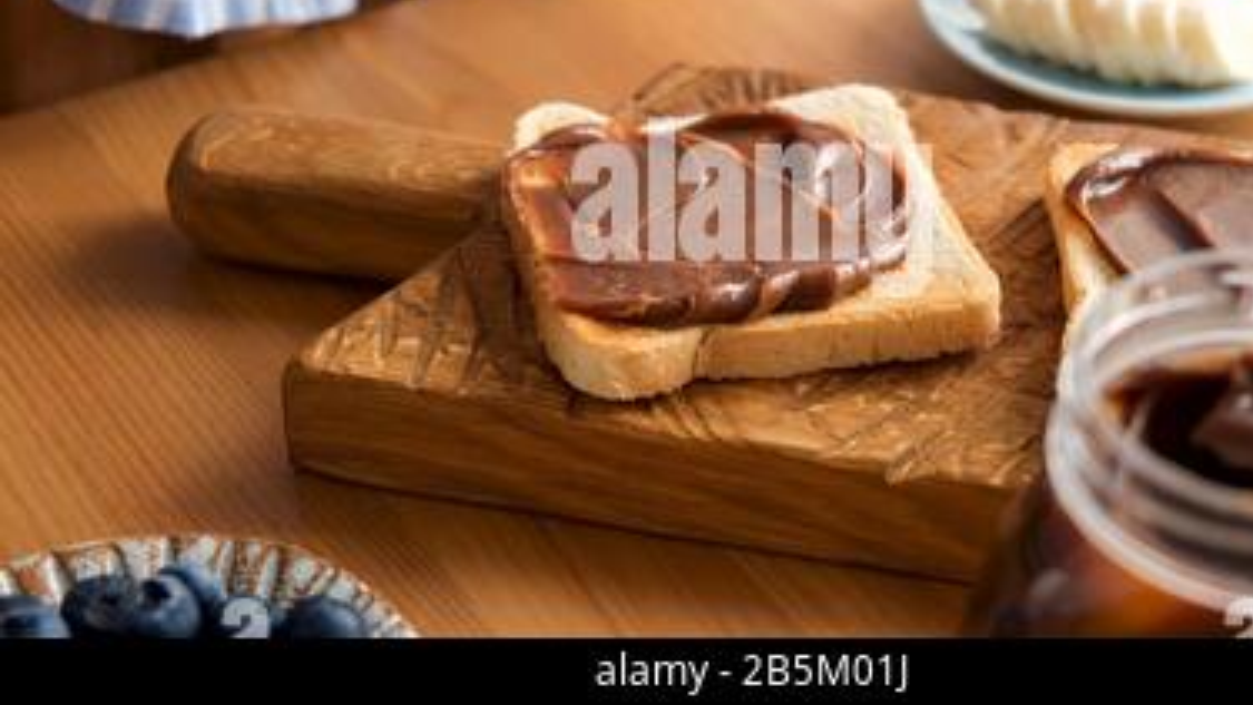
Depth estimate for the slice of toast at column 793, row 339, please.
About 0.809 meters
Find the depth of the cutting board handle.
About 0.874 meters
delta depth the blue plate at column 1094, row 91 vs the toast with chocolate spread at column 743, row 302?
About 0.153 meters
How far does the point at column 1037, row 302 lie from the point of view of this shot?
About 0.843 meters
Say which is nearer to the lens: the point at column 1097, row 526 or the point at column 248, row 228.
The point at column 1097, row 526
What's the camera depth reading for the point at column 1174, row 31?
About 0.952 meters
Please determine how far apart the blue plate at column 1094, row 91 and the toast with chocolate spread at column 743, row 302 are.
About 0.188 meters
